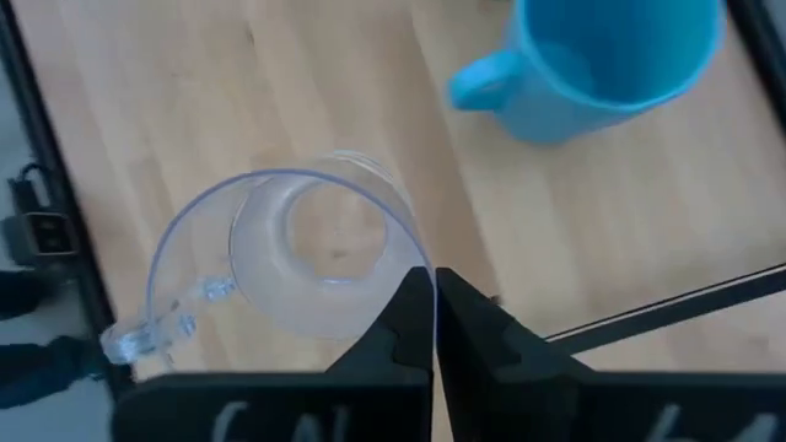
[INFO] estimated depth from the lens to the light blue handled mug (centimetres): 24.8
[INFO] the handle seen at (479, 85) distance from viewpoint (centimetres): 19.0
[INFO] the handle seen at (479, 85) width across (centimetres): 3.5
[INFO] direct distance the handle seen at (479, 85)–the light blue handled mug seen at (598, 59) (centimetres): 11.1
